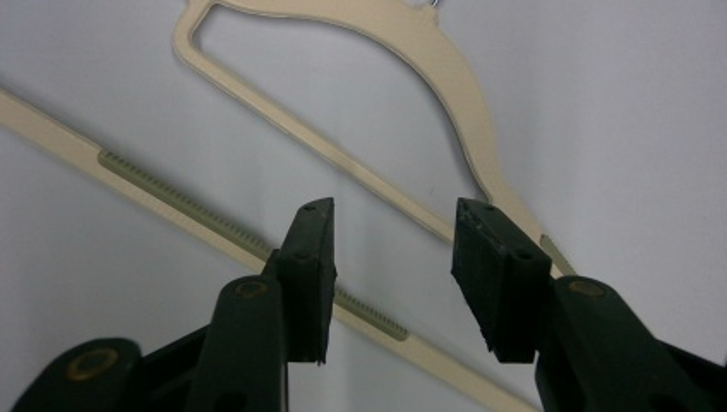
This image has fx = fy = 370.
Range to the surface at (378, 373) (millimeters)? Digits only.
182
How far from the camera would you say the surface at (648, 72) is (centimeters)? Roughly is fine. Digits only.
18
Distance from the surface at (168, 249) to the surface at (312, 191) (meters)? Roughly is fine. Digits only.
0.07
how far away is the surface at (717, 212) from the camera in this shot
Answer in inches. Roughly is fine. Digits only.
8
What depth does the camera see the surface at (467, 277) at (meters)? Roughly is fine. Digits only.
0.09
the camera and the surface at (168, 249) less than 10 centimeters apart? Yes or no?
no
